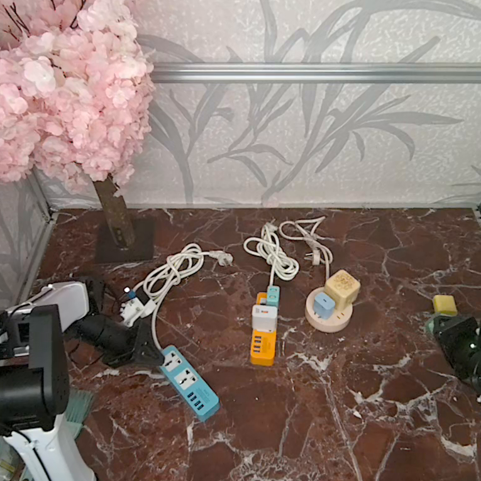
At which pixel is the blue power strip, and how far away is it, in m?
(204, 400), 0.869 m
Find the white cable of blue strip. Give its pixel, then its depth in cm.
(186, 261), 109.3 cm
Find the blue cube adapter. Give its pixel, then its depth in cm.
(324, 306), 96.0 cm
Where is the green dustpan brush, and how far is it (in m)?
(79, 403), 0.889 m
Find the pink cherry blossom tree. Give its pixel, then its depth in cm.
(51, 86), 59.1 cm
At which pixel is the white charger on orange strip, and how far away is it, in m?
(264, 316), 0.935 m
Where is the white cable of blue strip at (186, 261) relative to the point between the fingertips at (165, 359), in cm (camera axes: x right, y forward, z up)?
1.9, 18.1, 18.6
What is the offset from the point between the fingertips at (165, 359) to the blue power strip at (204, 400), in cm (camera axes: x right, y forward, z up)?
8.2, -4.3, -6.7
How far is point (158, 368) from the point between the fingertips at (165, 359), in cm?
2.7
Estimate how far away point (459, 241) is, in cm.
116.6
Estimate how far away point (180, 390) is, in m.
0.889
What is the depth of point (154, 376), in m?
0.931
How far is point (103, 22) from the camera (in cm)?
66.2
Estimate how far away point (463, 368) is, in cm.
73.4
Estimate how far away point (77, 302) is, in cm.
70.3
